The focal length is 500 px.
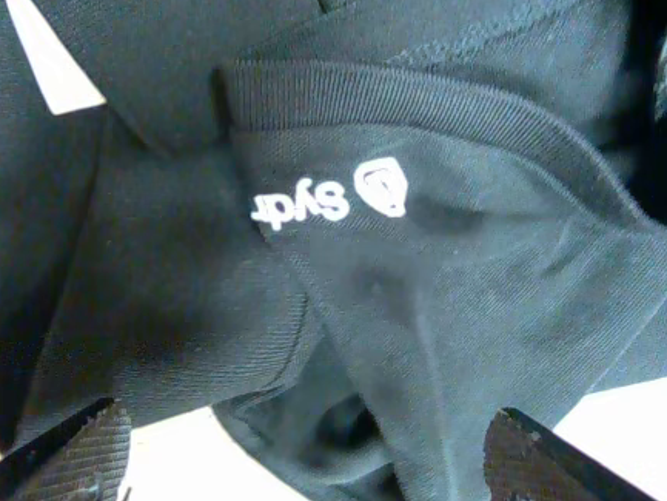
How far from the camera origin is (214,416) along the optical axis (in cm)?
16.3

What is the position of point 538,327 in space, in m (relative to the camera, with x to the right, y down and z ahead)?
(0.061, 0.023, 0.153)

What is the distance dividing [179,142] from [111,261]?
0.036 metres

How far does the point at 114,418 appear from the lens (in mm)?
90

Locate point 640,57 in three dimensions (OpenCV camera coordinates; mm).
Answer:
(83, -52, 138)

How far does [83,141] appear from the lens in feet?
0.423

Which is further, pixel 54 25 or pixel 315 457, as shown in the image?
pixel 315 457

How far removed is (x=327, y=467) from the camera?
0.160 metres

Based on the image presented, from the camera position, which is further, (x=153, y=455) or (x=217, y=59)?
(x=153, y=455)

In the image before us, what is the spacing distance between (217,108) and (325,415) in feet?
0.321

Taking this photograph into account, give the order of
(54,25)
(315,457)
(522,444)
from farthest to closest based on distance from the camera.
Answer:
(315,457) > (54,25) > (522,444)

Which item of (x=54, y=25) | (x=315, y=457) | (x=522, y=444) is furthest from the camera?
(x=315, y=457)

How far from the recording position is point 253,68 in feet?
0.386

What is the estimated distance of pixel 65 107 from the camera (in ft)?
0.412

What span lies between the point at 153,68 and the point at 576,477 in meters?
0.123

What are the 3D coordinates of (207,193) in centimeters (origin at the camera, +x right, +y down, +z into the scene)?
(-3.4, -1.5, 13.1)

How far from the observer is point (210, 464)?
17.2cm

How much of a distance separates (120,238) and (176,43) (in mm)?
52

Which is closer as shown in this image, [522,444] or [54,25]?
[522,444]

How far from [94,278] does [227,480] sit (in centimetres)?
9.1

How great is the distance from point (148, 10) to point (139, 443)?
133mm

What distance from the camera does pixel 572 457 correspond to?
0.239 feet

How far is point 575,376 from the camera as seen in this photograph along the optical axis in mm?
161
